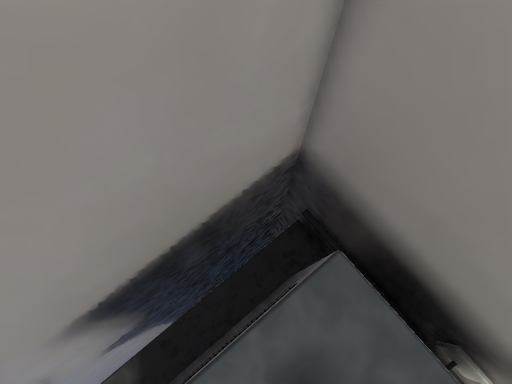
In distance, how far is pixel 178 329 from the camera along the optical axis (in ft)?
2.609

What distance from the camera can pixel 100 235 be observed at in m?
0.348

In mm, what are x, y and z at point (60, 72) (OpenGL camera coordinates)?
(-102, 62, -173)

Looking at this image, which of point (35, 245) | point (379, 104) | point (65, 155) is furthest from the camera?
point (379, 104)

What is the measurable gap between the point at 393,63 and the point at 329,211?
43.0 centimetres

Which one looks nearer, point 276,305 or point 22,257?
point 22,257

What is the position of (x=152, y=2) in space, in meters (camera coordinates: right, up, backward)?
(-0.055, 0.101, -0.177)

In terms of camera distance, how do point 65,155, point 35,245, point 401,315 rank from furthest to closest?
point 401,315
point 35,245
point 65,155

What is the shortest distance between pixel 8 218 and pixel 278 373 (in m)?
0.266

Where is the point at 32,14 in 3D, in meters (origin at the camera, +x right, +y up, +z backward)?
(-0.097, 0.077, -0.143)

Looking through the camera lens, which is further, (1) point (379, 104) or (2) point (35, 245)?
(1) point (379, 104)

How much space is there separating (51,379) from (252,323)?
2.093 ft

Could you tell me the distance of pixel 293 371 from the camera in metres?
0.320

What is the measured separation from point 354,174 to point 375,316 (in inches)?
9.24

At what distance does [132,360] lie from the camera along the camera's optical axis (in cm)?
77.5

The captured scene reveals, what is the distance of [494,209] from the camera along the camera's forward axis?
0.324m

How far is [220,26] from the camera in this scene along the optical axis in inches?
8.90

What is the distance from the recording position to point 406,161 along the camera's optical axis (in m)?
0.387

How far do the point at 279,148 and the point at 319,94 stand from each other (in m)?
0.116

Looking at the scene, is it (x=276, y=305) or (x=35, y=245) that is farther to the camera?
(x=276, y=305)

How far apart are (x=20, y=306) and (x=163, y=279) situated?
14.16 inches

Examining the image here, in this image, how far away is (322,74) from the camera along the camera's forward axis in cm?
41.2

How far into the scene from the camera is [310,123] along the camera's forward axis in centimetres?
52.1
